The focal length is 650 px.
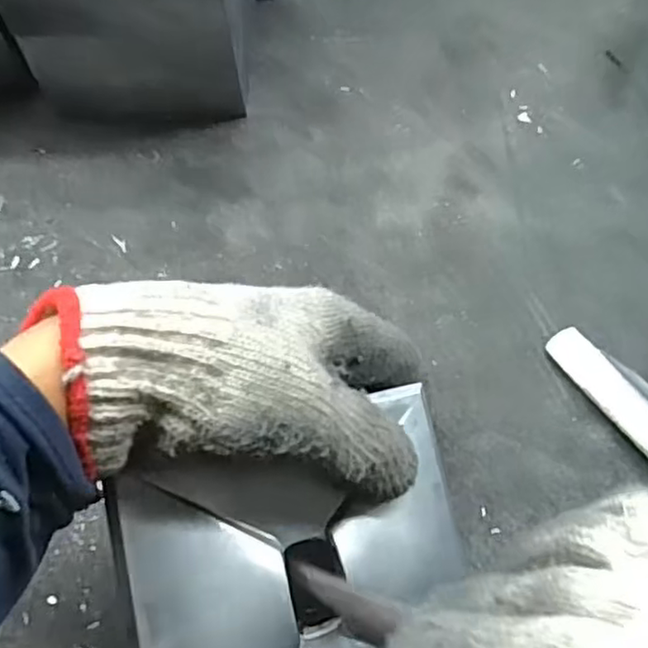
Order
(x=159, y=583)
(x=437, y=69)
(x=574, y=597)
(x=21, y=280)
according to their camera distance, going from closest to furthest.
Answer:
(x=574, y=597)
(x=159, y=583)
(x=21, y=280)
(x=437, y=69)

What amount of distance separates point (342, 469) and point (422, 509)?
0.161ft

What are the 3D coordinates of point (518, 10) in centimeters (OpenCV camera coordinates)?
(16.0, -25.7, 51.2)

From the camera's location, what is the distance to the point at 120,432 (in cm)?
21.0

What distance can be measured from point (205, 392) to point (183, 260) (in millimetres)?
206

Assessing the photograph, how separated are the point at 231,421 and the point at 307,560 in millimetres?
72

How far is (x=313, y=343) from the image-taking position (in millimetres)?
241

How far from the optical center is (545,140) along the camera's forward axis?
0.445 metres

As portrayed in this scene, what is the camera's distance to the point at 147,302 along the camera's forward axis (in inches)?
8.53

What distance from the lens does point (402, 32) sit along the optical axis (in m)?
0.498

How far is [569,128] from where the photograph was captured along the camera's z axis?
1.476ft

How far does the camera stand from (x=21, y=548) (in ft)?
0.674

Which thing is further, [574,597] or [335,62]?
[335,62]

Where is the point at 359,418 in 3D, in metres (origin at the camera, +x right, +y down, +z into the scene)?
(0.013, 0.034, 0.237)

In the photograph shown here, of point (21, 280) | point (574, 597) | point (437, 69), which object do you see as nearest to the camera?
point (574, 597)

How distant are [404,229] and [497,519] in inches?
7.18

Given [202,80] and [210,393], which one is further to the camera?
[202,80]

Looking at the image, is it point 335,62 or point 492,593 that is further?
point 335,62

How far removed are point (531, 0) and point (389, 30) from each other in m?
0.127

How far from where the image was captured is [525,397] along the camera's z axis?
35.2cm

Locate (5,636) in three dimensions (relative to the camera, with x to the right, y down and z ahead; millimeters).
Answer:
(-141, 139, 311)

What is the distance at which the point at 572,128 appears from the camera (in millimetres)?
450

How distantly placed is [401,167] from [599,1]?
9.98 inches
